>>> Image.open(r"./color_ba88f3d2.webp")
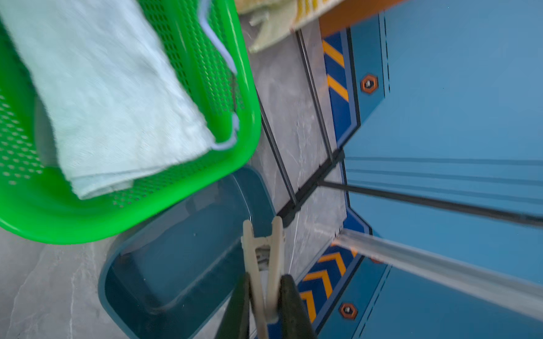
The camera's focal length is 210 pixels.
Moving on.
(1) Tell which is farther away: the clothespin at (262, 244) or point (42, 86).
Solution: Probably point (42, 86).
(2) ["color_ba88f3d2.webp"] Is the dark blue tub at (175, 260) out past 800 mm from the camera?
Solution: no
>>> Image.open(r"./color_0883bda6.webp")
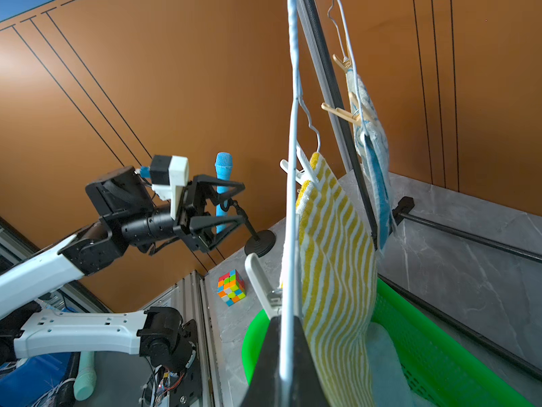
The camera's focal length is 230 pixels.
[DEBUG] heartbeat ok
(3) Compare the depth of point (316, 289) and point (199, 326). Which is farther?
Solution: That would be point (199, 326).
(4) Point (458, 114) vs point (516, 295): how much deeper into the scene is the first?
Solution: Point (458, 114) is 115 mm farther back.
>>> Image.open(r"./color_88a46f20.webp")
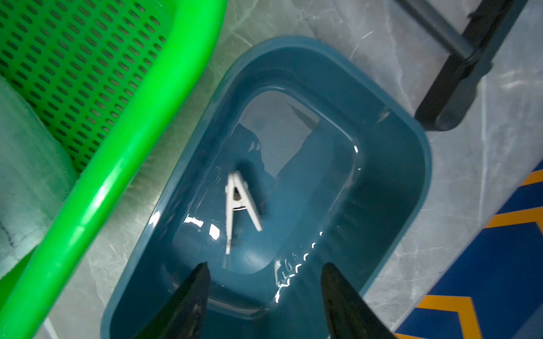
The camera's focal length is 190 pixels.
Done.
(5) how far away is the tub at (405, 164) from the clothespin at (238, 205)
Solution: roughly 143 mm
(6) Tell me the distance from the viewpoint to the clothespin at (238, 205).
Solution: 177 mm, roughly.
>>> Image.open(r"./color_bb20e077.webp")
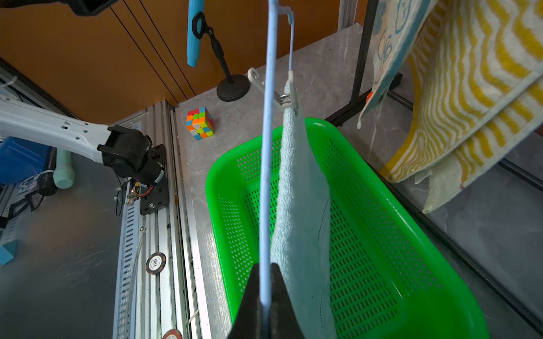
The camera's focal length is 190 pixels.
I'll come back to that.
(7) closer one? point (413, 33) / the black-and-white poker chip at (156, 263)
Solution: Pretty sure it's point (413, 33).
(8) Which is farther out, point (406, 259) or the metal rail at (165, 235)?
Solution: The metal rail at (165, 235) is farther.
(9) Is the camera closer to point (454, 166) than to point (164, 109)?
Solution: yes
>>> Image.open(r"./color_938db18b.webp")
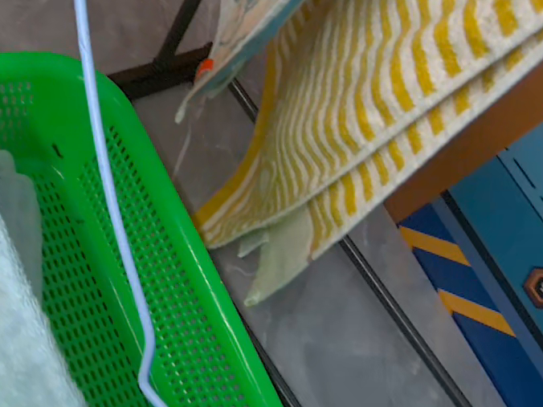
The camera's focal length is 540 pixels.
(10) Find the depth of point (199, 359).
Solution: Depth: 404 mm.
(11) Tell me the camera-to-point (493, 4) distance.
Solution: I'd say 276 mm.
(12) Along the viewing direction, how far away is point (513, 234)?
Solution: 638 mm from the camera.
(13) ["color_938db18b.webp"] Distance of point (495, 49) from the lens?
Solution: Estimated at 274 mm.
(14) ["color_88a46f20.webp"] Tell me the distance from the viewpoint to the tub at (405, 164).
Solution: Somewhere near 149 mm.
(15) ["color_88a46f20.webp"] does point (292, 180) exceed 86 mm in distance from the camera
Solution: yes
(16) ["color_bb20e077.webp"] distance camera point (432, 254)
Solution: 230 mm or so.
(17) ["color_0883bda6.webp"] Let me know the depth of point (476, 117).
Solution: It's roughly 445 mm from the lens.
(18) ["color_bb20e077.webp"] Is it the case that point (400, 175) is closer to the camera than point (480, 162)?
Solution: no
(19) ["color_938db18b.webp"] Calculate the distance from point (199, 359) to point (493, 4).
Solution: Somewhere around 280 mm.
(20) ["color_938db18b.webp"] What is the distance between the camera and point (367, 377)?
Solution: Somewhere near 573 mm.
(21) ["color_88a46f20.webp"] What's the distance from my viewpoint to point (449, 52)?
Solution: I'd say 189 mm.
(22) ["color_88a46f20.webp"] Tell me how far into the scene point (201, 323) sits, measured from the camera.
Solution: I'd estimate 85 mm.
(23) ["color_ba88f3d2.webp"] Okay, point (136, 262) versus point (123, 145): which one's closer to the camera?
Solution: Point (123, 145).
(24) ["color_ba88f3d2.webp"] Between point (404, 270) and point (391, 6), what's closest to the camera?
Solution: Going with point (391, 6).
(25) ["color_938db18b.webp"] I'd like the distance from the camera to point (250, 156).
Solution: About 618 mm from the camera.
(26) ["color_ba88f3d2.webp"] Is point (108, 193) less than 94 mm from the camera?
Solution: no
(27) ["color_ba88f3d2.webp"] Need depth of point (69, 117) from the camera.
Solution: I'd estimate 181 mm.
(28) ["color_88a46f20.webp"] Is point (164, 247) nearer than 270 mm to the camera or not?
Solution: yes
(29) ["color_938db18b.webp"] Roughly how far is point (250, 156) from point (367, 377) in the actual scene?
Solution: It comes to 250 mm.
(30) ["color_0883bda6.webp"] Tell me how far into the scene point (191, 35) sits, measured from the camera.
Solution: Approximately 626 mm.
